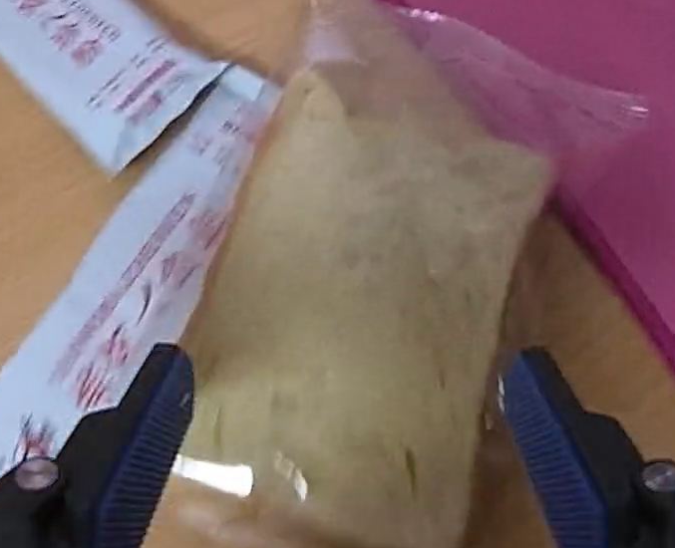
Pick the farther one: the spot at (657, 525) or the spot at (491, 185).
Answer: spot at (491, 185)
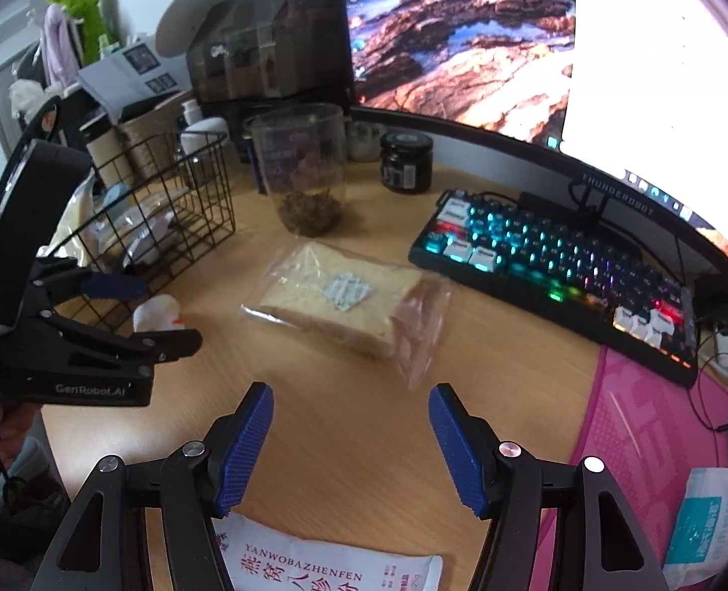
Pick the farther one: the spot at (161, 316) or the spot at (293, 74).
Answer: spot at (293, 74)
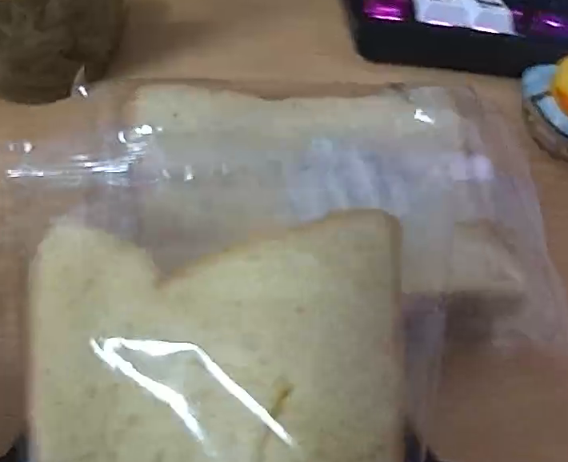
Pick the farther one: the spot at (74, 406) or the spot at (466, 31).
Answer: spot at (466, 31)
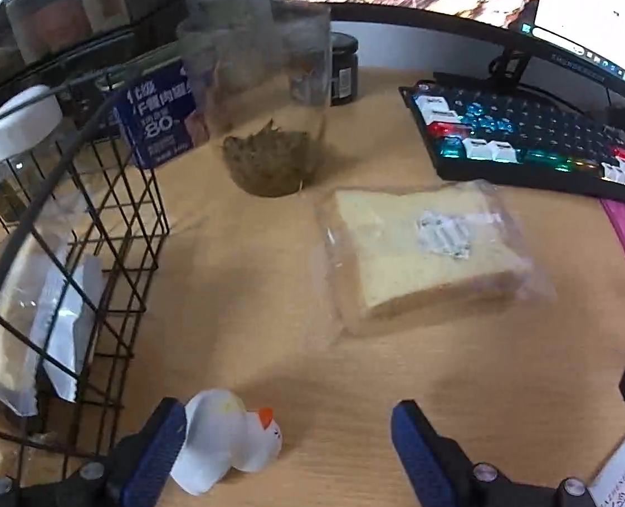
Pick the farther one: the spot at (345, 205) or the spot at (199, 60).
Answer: spot at (345, 205)
